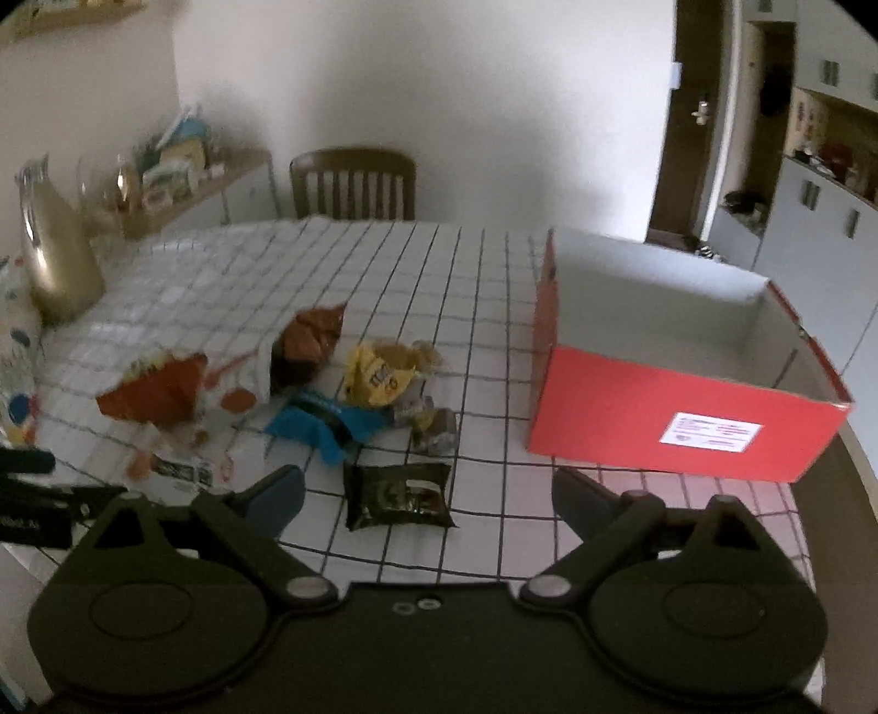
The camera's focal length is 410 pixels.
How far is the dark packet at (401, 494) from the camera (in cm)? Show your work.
Actual size ≈ 6.5 cm
Edge pixels: (346, 496), (443, 494)
Size in the image = √((443 − 346)² + (496 − 494)²) = 97 px
Depth = focal length × actual size / size in the image = 410 × 6.5 / 97 = 27.5 cm
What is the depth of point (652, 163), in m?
1.05
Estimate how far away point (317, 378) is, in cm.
38.2
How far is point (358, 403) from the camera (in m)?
0.33
